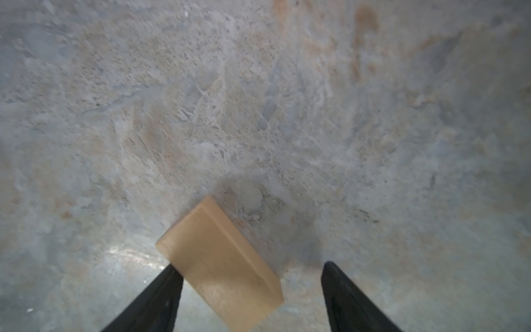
Q1. whats the distance to the pale wooden block at pixel (203, 244) from the gripper fingers
A1. 3.3 centimetres.

